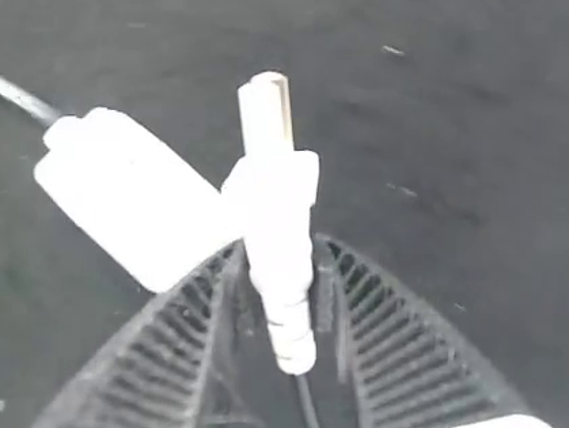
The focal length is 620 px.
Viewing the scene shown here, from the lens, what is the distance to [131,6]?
0.19 meters

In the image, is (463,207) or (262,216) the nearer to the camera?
(262,216)

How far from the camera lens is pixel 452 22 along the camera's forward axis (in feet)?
0.64

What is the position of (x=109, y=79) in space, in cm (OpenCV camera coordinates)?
(-5.3, -4.1, 18.9)

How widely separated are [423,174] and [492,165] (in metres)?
0.02

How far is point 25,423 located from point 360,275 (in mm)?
113

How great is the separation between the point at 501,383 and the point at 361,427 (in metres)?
0.02

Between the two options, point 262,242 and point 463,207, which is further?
point 463,207

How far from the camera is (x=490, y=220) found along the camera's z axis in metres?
0.19

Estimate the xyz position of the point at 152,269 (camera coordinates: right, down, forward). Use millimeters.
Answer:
(-33, 14, 159)

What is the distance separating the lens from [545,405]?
18.0cm

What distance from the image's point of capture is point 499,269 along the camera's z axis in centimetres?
18.6

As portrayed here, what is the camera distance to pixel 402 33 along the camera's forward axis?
0.639 feet

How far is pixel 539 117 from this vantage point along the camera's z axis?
0.19 meters

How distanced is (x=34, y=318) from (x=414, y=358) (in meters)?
0.12

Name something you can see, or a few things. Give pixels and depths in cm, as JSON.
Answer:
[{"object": "white outlet socket", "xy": [132, 211], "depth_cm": 16.3}, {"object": "white two-prong plug", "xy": [274, 197], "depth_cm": 11.6}]

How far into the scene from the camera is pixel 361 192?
18.7 cm
